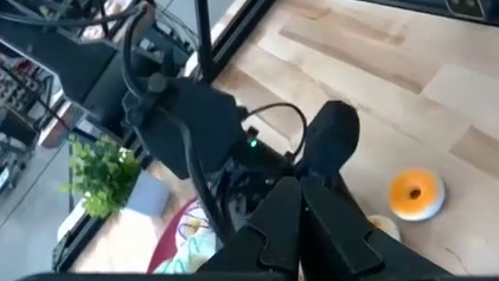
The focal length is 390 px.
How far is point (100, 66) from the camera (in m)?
0.327
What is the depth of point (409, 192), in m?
0.343
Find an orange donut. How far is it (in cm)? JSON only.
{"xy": [416, 189], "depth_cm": 34.2}
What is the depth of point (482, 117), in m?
0.344
